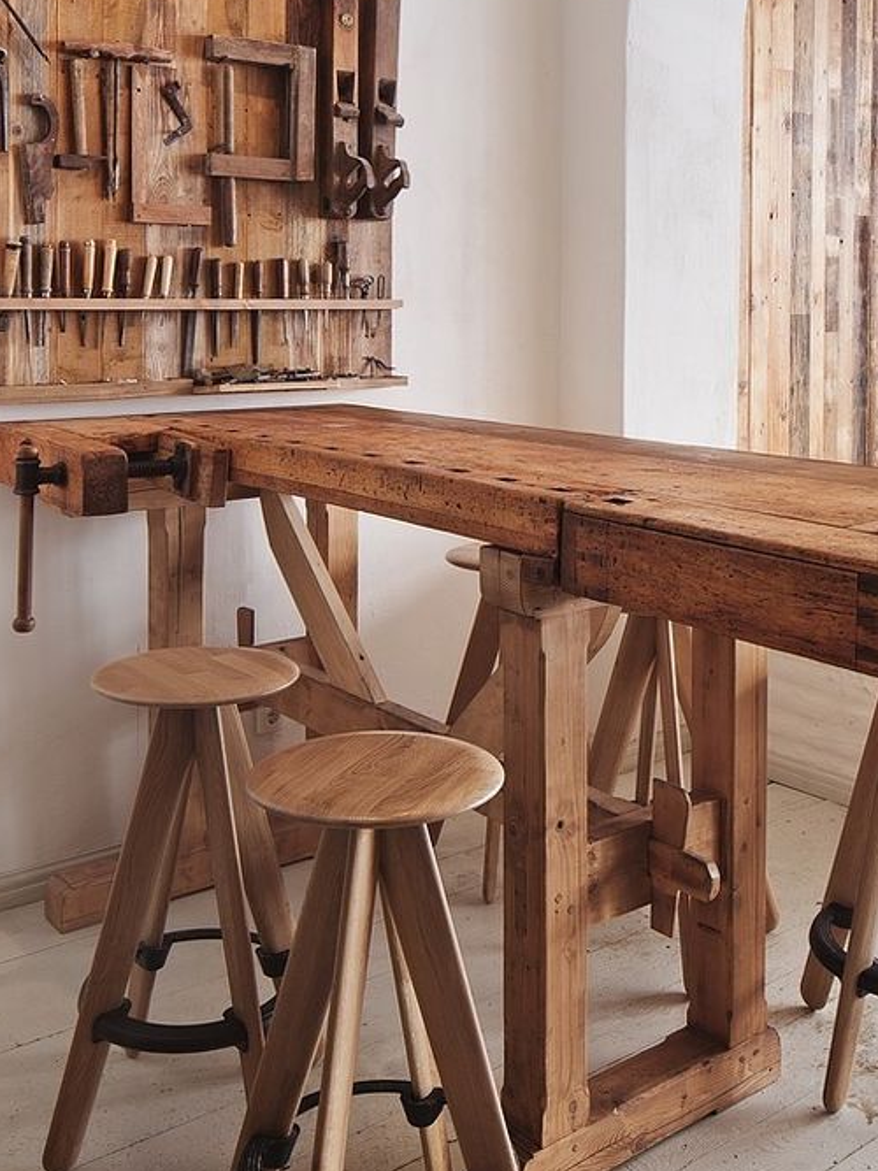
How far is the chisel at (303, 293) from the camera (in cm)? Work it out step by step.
Edges: (301, 257), (301, 346)
Physical span ~ 20.6 cm
Span in the image = 346 - 257 = 89 px
Focal length ~ 1400 px
Depth = focal length * physical span / span in the image = 1400 * 20.6 / 89 = 324.0 cm
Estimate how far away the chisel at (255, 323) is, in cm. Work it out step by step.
Edges: (255, 260), (255, 368)
Physical span ~ 24.4 cm
Span in the image = 368 - 260 = 108 px
Depth = focal length * physical span / span in the image = 1400 * 24.4 / 108 = 316.3 cm
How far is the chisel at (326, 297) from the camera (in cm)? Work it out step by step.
Edges: (326, 259), (326, 376)
Physical span ~ 27.3 cm
Span in the image = 376 - 259 = 117 px
Depth = focal length * physical span / span in the image = 1400 * 27.3 / 117 = 326.7 cm
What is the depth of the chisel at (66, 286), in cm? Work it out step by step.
Edges: (63, 240), (65, 334)
Physical span ~ 19.1 cm
Span in the image = sqrt((65 - 63)**2 + (334 - 240)**2) = 94 px
Depth = focal length * physical span / span in the image = 1400 * 19.1 / 94 = 284.5 cm
